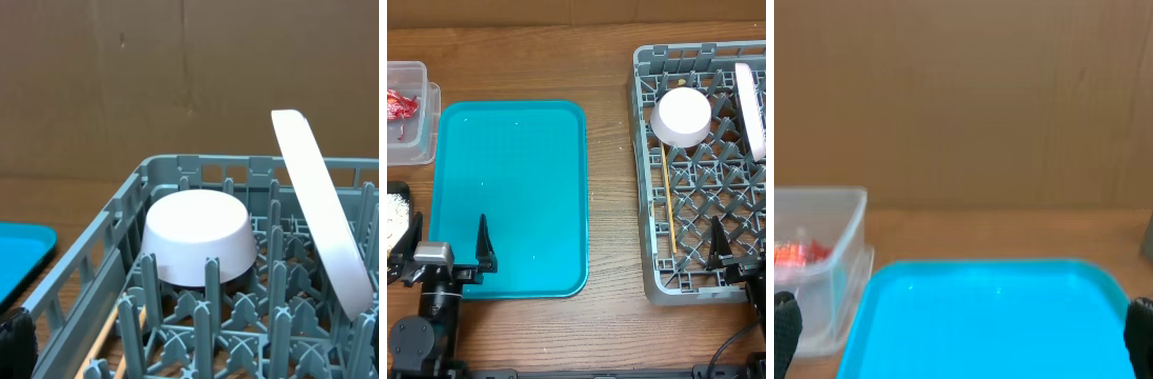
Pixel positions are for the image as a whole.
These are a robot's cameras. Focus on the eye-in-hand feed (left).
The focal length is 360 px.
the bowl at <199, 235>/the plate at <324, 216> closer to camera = plate
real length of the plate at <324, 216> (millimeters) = 153
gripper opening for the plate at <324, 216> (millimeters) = 25
